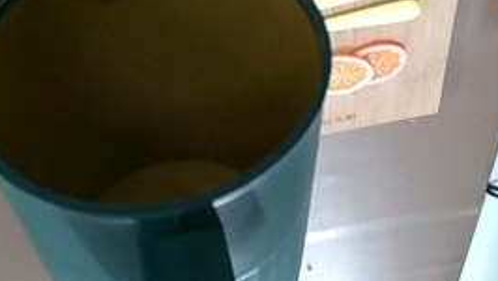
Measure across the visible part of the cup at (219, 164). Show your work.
True span: about 7.2 cm
Opposite edges: (45, 267), (321, 105)
Apparent span = sqrt((321 - 45)^2 + (267 - 105)^2) = 320 px
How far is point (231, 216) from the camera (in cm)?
14.1
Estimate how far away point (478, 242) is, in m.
1.100
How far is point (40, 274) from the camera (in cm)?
94.1
